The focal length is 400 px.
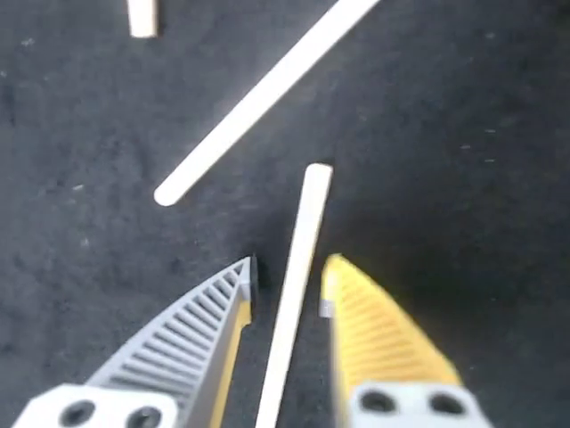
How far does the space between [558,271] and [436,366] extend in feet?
0.18

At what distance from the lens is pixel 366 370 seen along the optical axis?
86 millimetres

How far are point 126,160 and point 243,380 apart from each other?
79 mm

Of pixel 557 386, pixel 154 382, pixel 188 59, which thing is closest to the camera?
pixel 154 382

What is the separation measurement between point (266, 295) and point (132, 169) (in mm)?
53

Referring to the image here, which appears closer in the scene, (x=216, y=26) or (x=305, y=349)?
(x=216, y=26)

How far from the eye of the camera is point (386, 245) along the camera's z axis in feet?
0.38

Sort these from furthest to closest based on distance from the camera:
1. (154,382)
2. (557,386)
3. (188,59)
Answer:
(557,386) > (188,59) > (154,382)

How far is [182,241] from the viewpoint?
4.65 inches

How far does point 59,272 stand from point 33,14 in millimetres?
72

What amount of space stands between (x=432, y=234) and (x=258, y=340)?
2.41 inches

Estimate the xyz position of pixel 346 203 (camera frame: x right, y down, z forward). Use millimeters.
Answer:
(19, -1, 112)

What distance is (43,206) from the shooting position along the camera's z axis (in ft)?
0.39

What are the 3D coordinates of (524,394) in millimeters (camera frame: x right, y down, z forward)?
(79, 59, 128)

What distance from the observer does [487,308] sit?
0.12 m

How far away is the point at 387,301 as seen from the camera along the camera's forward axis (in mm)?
103

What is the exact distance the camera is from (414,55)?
0.10m

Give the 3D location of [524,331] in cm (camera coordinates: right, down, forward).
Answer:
(7.4, 3.6, 12.1)

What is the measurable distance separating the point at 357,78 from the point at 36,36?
0.08 metres

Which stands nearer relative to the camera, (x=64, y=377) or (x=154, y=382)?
(x=154, y=382)

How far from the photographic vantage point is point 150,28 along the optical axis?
10.0 cm

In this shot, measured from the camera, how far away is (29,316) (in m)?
0.13
